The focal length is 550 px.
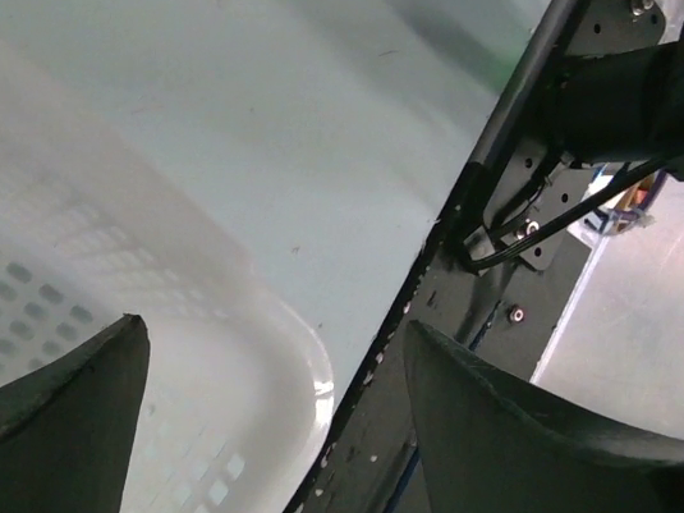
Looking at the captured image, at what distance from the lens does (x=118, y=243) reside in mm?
242

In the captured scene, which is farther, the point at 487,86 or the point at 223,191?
the point at 487,86

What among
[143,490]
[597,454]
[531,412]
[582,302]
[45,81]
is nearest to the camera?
[597,454]

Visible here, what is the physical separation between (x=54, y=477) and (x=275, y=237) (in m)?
0.206

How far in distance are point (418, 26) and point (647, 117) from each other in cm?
12.9

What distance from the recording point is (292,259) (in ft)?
0.945

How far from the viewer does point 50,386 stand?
9.0cm

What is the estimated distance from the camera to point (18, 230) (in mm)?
220

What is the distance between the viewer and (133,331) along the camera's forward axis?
0.416 feet

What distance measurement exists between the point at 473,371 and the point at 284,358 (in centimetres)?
9.4

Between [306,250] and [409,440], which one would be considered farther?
[409,440]

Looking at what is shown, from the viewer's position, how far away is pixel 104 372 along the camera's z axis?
105 mm

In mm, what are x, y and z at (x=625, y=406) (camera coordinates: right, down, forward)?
(216, 115, 444)

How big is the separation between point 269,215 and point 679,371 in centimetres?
38.5

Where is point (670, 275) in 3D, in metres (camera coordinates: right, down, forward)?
(0.253, 0.015, 0.455)

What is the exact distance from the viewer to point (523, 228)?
1.155ft

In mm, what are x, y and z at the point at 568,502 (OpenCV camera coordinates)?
(25, 28, 65)

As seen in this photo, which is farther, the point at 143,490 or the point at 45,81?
the point at 143,490

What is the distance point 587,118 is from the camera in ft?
1.091

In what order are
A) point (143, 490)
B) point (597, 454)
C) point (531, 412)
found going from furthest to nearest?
point (143, 490) → point (531, 412) → point (597, 454)

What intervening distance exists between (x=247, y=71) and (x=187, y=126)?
41mm

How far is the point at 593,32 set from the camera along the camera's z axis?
0.369 m

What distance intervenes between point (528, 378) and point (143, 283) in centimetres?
26.3
